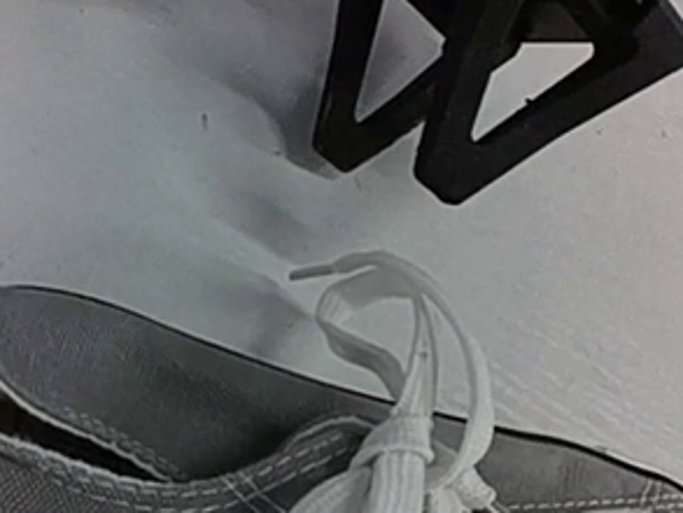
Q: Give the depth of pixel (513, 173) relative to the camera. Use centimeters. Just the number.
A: 27.1
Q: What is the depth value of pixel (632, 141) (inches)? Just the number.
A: 12.1
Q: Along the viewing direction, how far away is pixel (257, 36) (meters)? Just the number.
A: 0.259
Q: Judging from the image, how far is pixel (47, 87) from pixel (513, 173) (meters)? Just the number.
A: 0.157
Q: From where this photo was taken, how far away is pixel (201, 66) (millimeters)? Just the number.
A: 245
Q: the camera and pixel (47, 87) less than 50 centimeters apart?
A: yes
